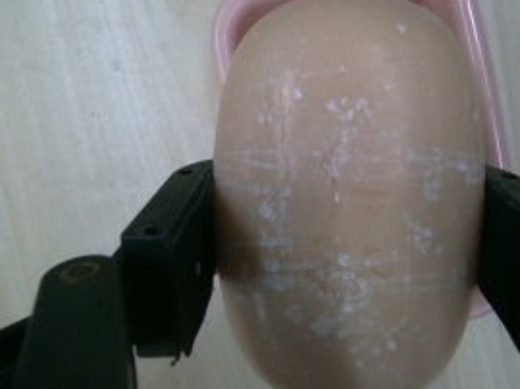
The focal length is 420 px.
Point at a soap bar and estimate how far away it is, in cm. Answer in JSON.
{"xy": [349, 158], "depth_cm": 7.2}
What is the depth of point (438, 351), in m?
0.078
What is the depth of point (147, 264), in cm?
6.7
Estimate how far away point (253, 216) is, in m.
0.076
